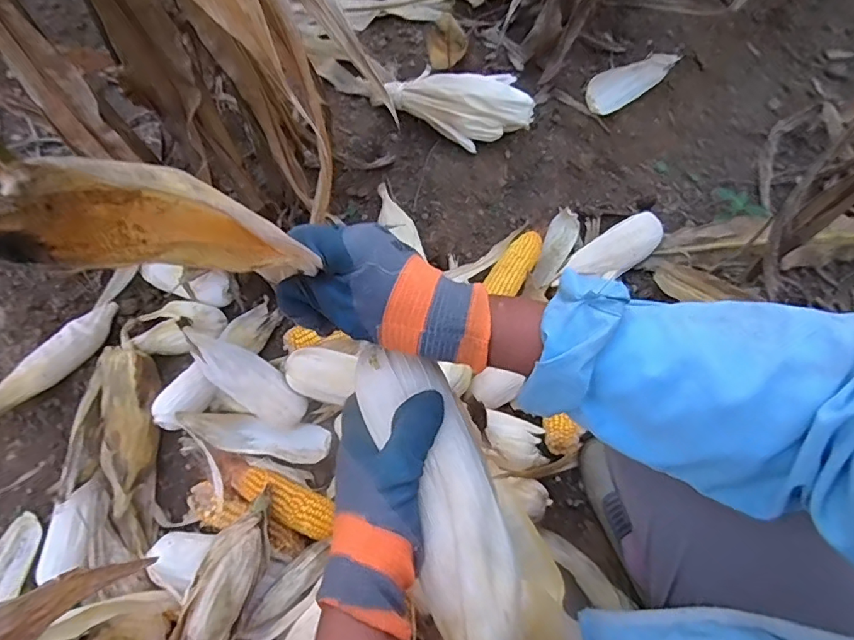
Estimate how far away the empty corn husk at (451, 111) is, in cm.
80.3
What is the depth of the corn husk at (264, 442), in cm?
69.1
